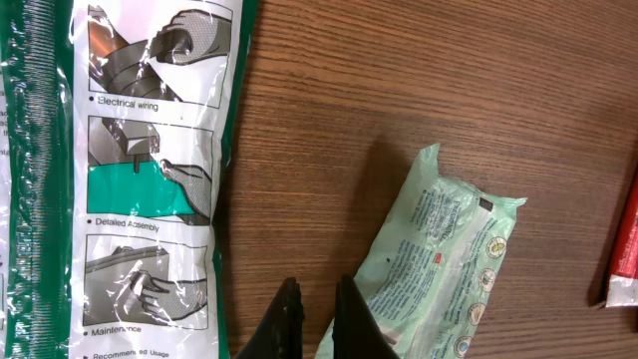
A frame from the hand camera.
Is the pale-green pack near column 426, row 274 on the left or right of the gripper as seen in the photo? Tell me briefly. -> From what I can see, right.
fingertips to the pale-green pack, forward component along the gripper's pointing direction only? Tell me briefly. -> 0.049 m along the approach axis.
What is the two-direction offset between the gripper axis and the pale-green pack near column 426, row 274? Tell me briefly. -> It's 0.052 m right and 0.037 m down.
